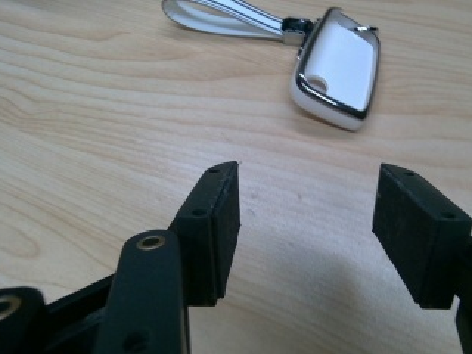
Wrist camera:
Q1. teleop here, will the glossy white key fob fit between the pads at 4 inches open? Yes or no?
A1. yes

